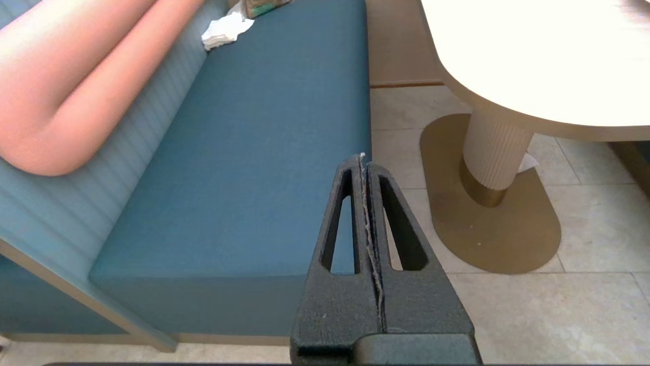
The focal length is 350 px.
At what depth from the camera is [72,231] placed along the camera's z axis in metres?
0.566

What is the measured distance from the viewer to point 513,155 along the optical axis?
3.209 ft

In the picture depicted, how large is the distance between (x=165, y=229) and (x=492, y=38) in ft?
1.967

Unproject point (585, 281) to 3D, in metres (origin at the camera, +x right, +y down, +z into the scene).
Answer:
(0.728, 0.275, 0.973)

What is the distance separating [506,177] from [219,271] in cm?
87.9

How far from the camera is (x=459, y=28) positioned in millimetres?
495

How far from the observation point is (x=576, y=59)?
425 mm

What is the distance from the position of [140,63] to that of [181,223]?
1.050 feet

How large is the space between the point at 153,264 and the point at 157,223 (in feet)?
0.278

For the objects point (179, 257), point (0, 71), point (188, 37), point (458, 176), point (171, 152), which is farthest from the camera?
point (458, 176)

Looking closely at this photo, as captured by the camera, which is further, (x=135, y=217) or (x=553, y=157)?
(x=553, y=157)

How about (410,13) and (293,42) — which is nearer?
(293,42)

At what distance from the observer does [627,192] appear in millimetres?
1146

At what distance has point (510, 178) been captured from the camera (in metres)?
1.060

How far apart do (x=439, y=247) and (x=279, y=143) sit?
628 mm

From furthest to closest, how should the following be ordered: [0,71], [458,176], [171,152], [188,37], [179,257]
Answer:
[458,176] > [188,37] > [171,152] > [179,257] > [0,71]

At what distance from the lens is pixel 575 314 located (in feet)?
3.007

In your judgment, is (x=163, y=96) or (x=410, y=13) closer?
(x=163, y=96)

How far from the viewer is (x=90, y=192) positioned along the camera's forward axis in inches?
23.96

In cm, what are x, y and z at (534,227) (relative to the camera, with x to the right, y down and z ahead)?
(65.2, 13.8, 109.0)

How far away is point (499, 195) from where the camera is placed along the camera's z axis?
111.0 cm

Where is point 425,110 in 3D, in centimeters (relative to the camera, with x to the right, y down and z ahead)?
(43.0, -31.1, 150.8)

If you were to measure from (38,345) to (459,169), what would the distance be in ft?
4.612
